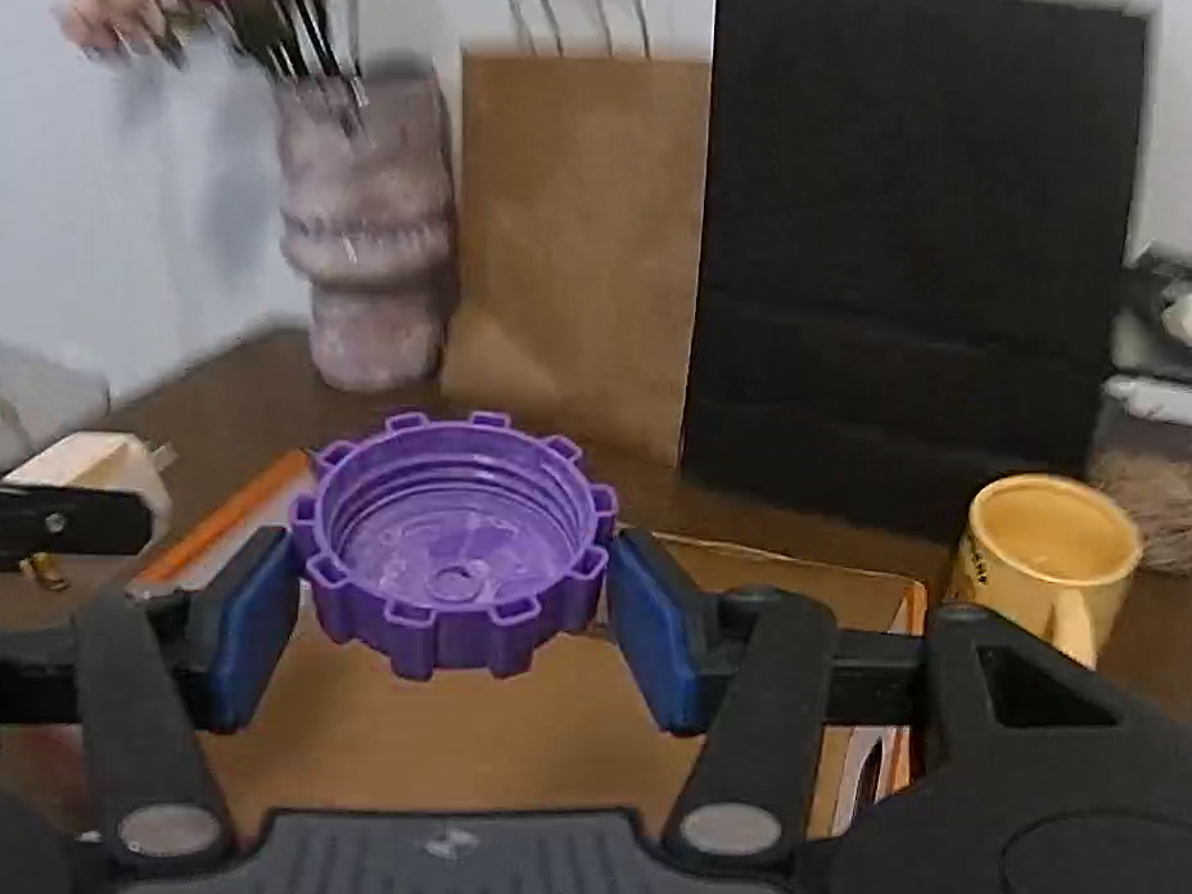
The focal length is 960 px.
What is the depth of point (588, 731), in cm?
40.2
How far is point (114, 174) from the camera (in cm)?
101.4
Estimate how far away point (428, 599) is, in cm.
14.1
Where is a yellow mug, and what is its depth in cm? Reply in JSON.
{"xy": [1069, 588], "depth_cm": 36.4}
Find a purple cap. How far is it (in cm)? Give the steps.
Position in the image: (455, 542)
Endpoints: (297, 545), (605, 545)
Size in the image = 605 − 297 = 308 px
Physical size ≈ 4.5 cm
Depth = focal length × physical size / size in the image = 960 × 4.5 / 308 = 14.0 cm
